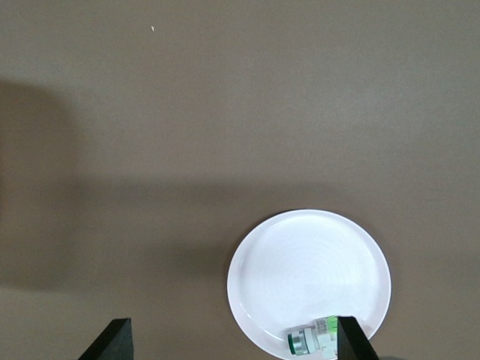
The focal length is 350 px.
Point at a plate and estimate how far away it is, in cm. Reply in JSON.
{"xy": [306, 265], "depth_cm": 40.6}
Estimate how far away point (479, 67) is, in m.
0.365
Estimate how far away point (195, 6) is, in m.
0.380
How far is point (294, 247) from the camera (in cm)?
40.3
